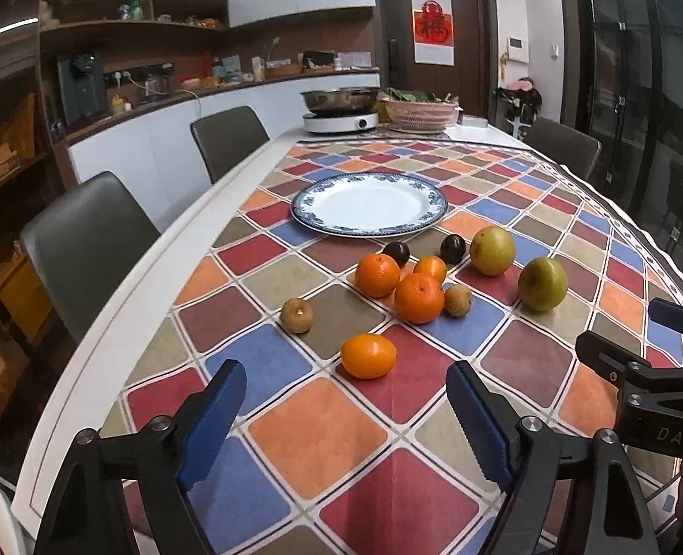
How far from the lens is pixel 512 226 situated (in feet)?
1.15

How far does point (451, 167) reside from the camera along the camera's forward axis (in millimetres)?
548

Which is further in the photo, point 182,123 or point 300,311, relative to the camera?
point 182,123

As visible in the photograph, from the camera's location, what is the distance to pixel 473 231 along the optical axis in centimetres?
34.3

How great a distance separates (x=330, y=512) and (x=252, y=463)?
57mm

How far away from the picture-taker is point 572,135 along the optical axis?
24.75 inches

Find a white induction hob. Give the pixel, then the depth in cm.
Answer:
[341,121], 79.5 cm

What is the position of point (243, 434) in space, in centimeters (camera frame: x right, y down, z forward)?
(-6.5, 10.3, 16.8)

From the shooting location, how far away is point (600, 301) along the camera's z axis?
0.748ft

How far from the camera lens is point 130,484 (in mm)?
127

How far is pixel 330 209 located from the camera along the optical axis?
1.317 feet

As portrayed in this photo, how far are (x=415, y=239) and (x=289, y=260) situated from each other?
0.475ft

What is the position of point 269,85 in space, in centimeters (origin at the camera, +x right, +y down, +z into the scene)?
(-50.8, -134.7, 172.0)

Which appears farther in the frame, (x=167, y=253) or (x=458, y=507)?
(x=167, y=253)

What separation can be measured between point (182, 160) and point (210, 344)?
3.853ft

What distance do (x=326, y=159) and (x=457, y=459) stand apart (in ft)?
2.03

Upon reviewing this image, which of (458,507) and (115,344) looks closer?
(458,507)

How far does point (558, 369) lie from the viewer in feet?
0.59
